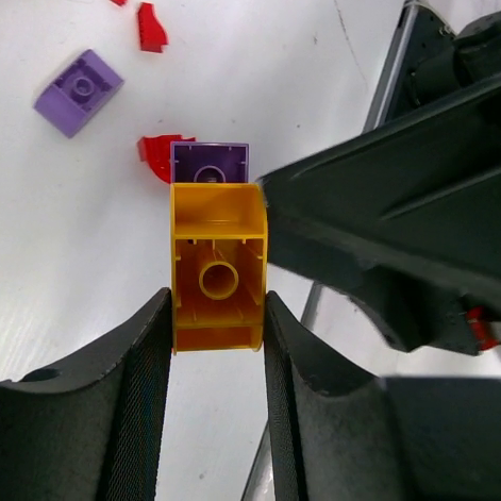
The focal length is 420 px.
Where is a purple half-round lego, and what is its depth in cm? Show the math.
Position in the image: (196, 161)
Opposite edges: (171, 162), (248, 162)
Apparent span = 248 - 171 = 77 px
True span ~ 3.1 cm
Depth = focal length * true span / apparent span = 420 * 3.1 / 77 = 16.9 cm
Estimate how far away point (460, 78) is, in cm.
41.6
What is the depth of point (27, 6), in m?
0.298
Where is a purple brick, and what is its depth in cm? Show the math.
Position in the image: (72, 99)
Opposite edges: (50, 122), (107, 64)
Apparent span = sqrt((107 - 50)**2 + (122 - 64)**2) = 81 px
True span ~ 5.9 cm
Depth = focal length * true span / apparent span = 420 * 5.9 / 81 = 30.6 cm
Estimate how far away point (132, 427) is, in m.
0.086
